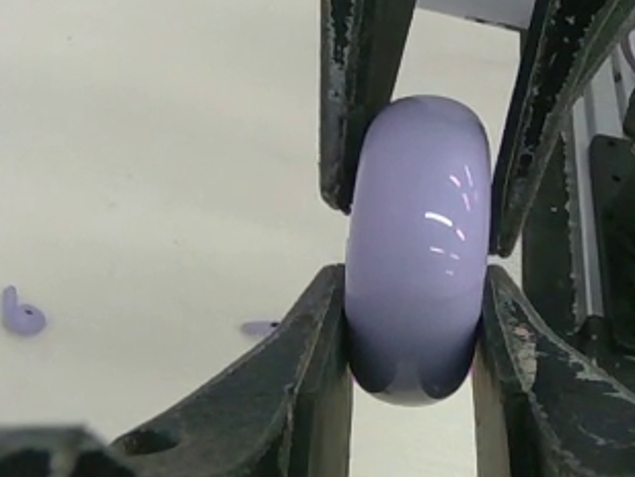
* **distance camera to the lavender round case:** 0.110m
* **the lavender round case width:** 0.020m
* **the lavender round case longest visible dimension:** 0.046m
